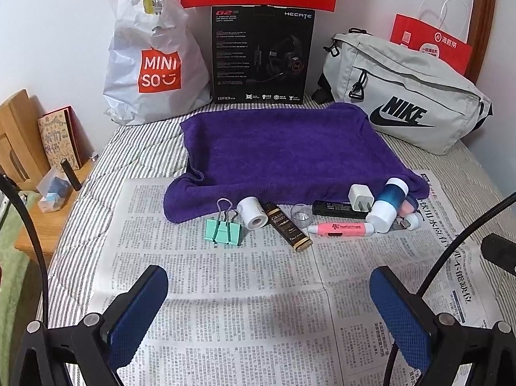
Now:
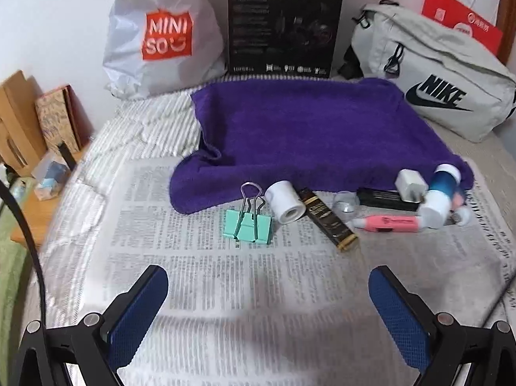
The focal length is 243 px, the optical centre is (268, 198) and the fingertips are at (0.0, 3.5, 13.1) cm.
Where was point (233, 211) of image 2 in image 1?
[211, 220]
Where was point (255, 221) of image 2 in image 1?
[228, 227]
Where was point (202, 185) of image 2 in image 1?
[190, 201]
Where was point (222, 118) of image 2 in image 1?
[206, 146]
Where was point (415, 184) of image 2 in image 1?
[362, 196]
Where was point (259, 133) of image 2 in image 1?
[237, 158]
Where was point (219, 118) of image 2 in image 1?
[203, 146]
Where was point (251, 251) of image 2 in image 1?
[226, 251]
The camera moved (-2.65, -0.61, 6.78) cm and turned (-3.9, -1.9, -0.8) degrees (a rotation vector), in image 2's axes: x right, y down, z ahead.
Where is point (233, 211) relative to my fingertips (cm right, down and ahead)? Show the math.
In image 1: (211, 220)
Lens distortion: too large to triangulate
Estimated depth ≈ 22.2 cm
Right of the camera = (x - centre x) · depth / focal length = (233 - 268) · 22.2 / 243 = -3.2 cm
Down from the camera = (y - centre y) · depth / focal length = (211 - 198) · 22.2 / 243 = 1.2 cm
Offset = (right, down, depth) - fingertips = (-3.2, 1.2, 22.2) - (0.0, 3.5, 13.1) = (-3.2, -2.3, 9.1) cm
Would the fingertips close on that exact spot? no
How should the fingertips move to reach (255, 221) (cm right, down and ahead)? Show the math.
In image 1: (228, 227)
Lens distortion: small
Without the rotation = (228, 227) rotated by (3.9, 1.9, 0.8) degrees = (236, 210)
Parallax in x = 236 - 255 = -19 px
Pixels from centre = 236 - 268 = -32 px
Depth = (focal length · move right - pixels from centre · move ahead) / parallax = (243 · (-2.65) - (-32) · 6.78) / (-19) = (-643.95 - (-216.96)) / (-19) = -426.99 / (-19) = 22.5 cm
Right of the camera = (x - centre x) · depth / focal length = (255 - 268) · 22.5 / 243 = -1.2 cm
Down from the camera = (y - centre y) · depth / focal length = (221 - 198) · 22.5 / 243 = 2.1 cm
Offset = (right, down, depth) - fingertips = (-1.2, 2.1, 22.5) - (0.0, 3.5, 13.1) = (-1.2, -1.4, 9.4) cm
Would the fingertips close on that exact spot? no
